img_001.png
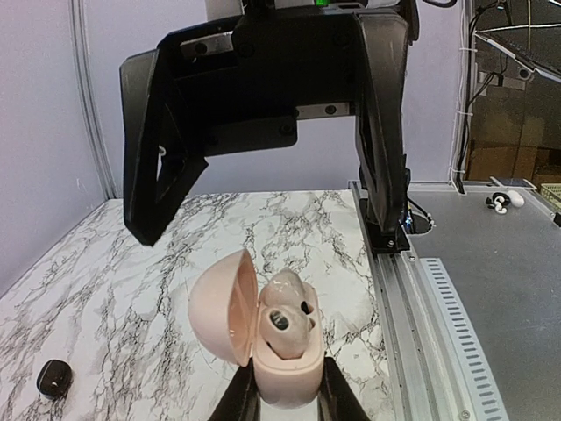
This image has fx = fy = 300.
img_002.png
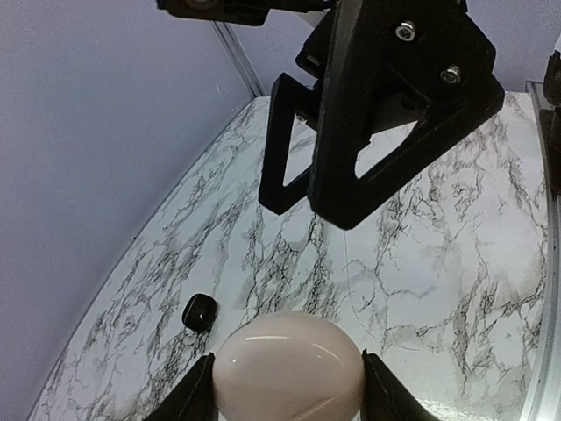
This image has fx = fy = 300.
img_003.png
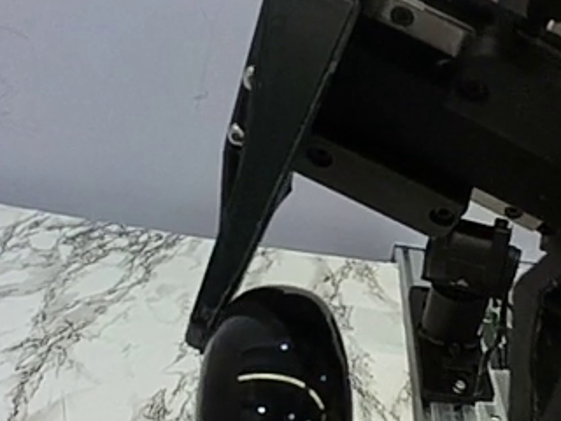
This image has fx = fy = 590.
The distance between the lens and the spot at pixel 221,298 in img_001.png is 0.076 m.
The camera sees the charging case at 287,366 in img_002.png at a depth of 0.076 m.
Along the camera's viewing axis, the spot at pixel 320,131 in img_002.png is 0.081 m out.
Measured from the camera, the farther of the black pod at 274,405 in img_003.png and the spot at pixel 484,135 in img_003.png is the spot at pixel 484,135 in img_003.png.
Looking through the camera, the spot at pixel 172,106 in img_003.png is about 0.762 m away.
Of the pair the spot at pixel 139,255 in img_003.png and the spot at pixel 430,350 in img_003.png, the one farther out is the spot at pixel 139,255 in img_003.png.
